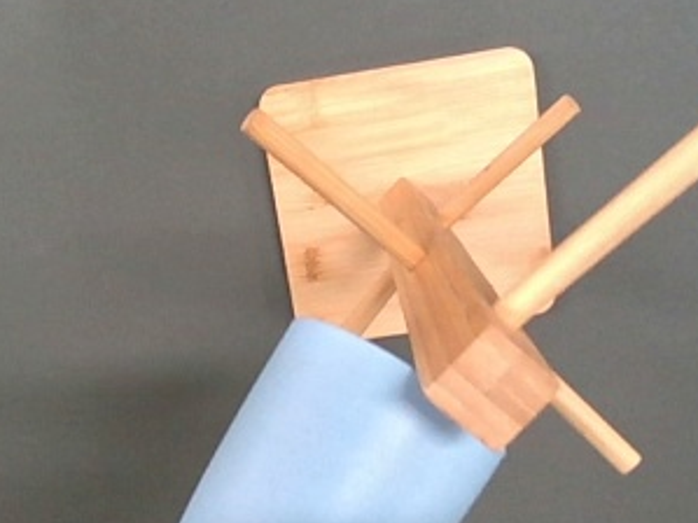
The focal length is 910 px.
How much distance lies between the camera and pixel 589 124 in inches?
21.82

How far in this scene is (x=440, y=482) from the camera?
0.806 feet

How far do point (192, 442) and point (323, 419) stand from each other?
35.9 centimetres

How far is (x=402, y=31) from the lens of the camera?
541 millimetres

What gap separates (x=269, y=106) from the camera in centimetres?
53.7

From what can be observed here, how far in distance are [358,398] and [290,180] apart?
1.024 feet

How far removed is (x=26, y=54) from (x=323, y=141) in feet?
0.609

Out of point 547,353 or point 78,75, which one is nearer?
point 78,75

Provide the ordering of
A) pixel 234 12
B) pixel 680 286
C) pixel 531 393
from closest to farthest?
pixel 531 393 → pixel 234 12 → pixel 680 286

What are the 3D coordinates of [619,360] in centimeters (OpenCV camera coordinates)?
(17.1, 6.4, 58.2)

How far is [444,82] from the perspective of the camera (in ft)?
1.761

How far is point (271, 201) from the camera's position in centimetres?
55.8

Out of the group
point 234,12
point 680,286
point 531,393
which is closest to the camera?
point 531,393

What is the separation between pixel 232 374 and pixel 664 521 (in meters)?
0.302

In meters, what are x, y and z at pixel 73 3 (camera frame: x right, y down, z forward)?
(-0.163, -0.152, 0.533)

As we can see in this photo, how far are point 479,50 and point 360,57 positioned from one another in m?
0.070

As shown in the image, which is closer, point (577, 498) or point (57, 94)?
point (57, 94)

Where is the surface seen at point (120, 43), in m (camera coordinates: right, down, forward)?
(-0.137, -0.130, 0.538)

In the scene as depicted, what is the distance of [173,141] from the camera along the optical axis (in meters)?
0.550

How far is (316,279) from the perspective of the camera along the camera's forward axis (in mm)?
557

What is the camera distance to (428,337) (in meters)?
0.257

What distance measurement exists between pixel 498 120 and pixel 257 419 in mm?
328
